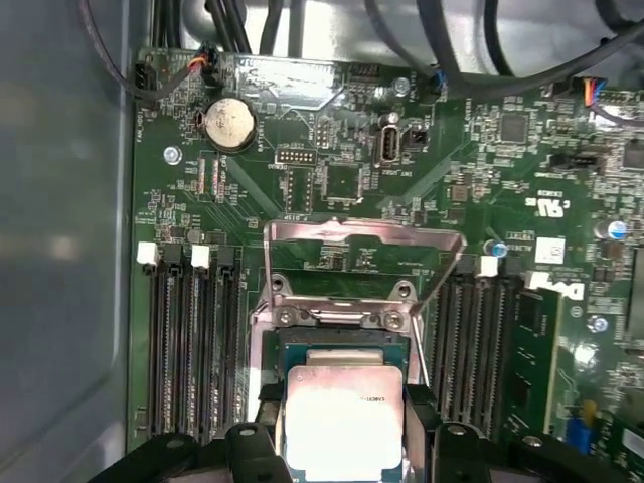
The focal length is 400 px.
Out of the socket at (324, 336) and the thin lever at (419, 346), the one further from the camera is the thin lever.
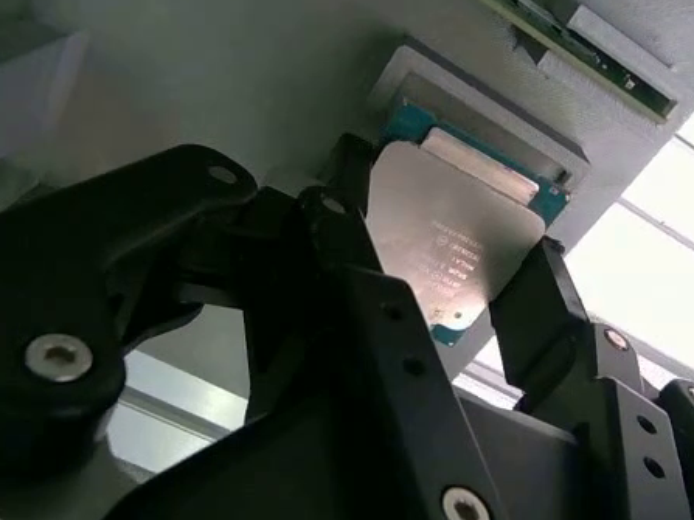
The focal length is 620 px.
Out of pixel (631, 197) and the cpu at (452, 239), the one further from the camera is pixel (631, 197).
